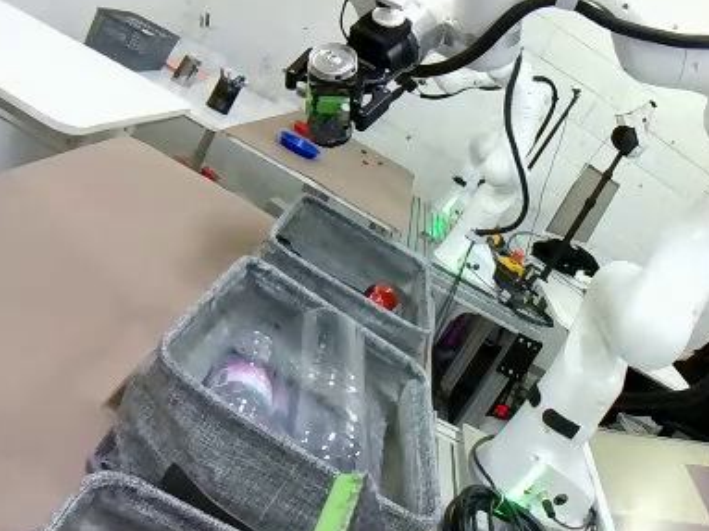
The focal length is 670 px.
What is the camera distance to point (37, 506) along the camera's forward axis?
14.65 inches

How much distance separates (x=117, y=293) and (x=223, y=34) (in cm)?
260.9

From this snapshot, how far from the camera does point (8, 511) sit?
354 millimetres

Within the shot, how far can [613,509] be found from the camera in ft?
2.91

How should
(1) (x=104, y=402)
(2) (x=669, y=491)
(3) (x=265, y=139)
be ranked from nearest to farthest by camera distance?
(1) (x=104, y=402), (2) (x=669, y=491), (3) (x=265, y=139)

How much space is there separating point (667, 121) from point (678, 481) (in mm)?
2417

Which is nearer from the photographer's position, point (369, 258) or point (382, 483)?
point (382, 483)

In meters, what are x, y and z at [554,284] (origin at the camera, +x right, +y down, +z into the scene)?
(0.733, 0.065, 2.392)

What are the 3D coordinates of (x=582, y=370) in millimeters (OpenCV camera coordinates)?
(312, 145, 880)

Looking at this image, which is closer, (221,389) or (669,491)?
(221,389)

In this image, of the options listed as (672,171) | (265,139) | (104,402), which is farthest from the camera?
(672,171)

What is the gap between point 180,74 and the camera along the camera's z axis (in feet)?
6.90

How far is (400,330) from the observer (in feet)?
2.39

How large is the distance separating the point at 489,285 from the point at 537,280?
0.34m

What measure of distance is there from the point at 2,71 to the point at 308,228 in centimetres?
64.4

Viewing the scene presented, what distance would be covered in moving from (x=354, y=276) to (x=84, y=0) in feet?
7.62

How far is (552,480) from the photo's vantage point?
0.91 metres

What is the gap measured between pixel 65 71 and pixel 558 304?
1676 millimetres

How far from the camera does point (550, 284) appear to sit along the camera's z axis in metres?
2.35

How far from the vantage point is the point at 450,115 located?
3.00m

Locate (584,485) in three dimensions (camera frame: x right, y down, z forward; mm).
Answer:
(339, 330, 926)

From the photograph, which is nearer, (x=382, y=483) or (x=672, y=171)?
(x=382, y=483)

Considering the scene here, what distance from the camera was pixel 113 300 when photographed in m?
0.63
